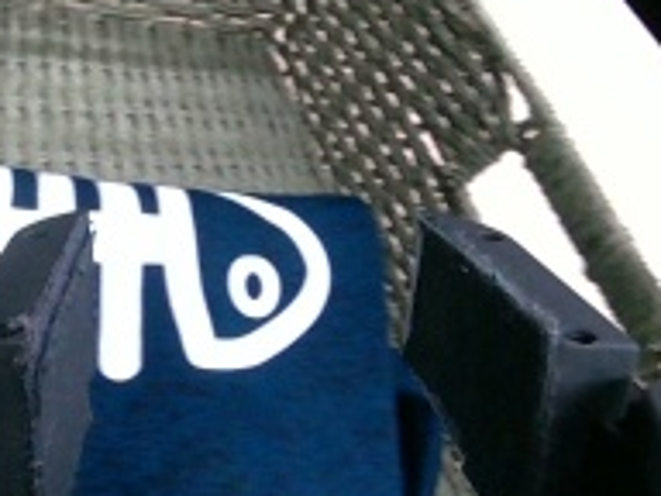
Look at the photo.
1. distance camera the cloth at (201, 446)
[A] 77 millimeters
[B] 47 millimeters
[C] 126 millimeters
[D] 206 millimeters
[D]
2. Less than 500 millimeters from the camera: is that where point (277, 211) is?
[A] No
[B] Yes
[B]
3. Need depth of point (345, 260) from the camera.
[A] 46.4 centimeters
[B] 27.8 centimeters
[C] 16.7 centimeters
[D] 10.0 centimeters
[B]
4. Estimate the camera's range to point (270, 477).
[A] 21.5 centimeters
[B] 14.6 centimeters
[A]
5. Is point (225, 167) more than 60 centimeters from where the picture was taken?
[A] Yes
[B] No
[B]
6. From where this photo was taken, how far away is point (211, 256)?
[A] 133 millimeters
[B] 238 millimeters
[B]
